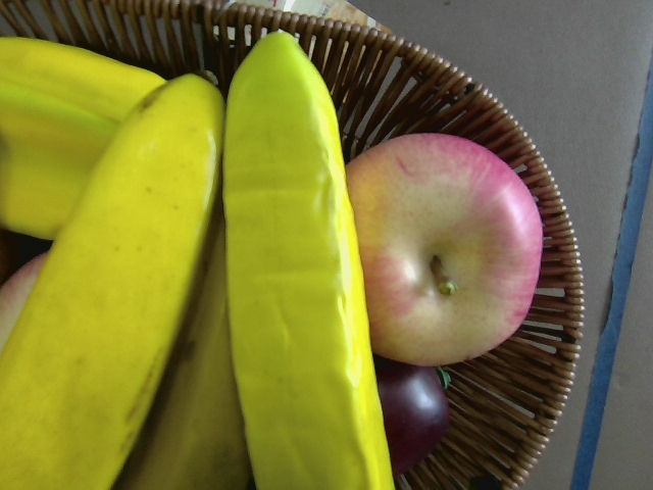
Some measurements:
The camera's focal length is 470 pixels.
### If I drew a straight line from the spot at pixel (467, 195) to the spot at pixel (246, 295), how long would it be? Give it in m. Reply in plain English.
In the real scene, the spot at pixel (467, 195) and the spot at pixel (246, 295) are separated by 0.075 meters, point to point.

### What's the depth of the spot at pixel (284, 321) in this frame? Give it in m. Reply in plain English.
The estimated depth of the spot at pixel (284, 321) from the camera is 0.104 meters.

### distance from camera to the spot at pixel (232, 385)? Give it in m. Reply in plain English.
The distance between the lens and the spot at pixel (232, 385) is 0.113 meters.

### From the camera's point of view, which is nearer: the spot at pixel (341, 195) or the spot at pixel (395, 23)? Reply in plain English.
Of the spot at pixel (341, 195) and the spot at pixel (395, 23), the one in front from the camera's view is the spot at pixel (341, 195).

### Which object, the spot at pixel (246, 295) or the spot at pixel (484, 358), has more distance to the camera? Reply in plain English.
Out of the spot at pixel (246, 295) and the spot at pixel (484, 358), the one further from the camera is the spot at pixel (484, 358).

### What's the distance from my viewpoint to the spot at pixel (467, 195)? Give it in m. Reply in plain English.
The depth at the spot at pixel (467, 195) is 0.143 meters.

